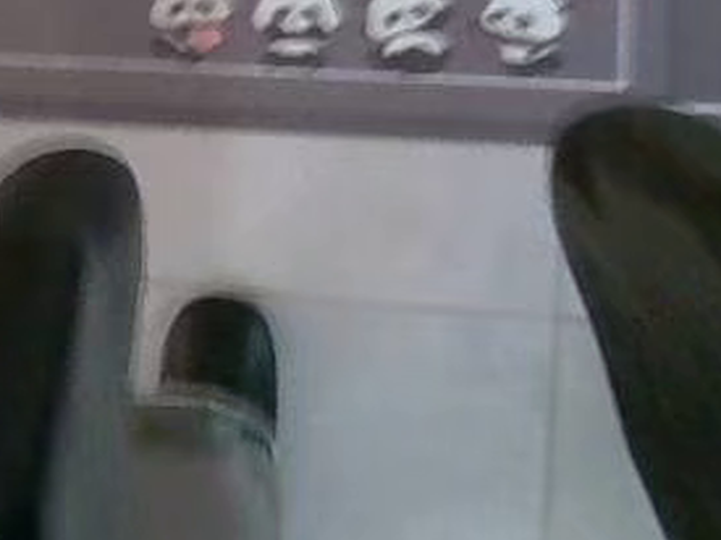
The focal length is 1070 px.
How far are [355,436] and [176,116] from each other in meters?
0.219

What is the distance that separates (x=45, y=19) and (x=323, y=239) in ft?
0.723

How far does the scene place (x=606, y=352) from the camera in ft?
0.316

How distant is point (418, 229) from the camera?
2.070 ft

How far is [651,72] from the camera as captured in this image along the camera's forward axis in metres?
0.609

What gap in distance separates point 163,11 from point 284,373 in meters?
0.232

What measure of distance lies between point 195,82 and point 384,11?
122mm

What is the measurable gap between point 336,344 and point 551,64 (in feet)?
0.680

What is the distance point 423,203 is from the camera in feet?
2.064

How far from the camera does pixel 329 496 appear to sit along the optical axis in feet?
2.126

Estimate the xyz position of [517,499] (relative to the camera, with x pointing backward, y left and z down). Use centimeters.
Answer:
(-63.8, -8.7, 12.8)

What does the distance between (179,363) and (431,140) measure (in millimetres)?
196

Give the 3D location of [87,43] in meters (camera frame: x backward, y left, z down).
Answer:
(-0.625, 0.168, -0.140)

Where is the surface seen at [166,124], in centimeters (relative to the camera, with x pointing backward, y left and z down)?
(-63.4, 12.0, -8.9)

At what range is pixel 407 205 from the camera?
0.630 meters

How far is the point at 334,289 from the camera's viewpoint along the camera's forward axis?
0.639 m

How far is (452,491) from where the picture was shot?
0.641 meters

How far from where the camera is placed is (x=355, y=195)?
632 mm
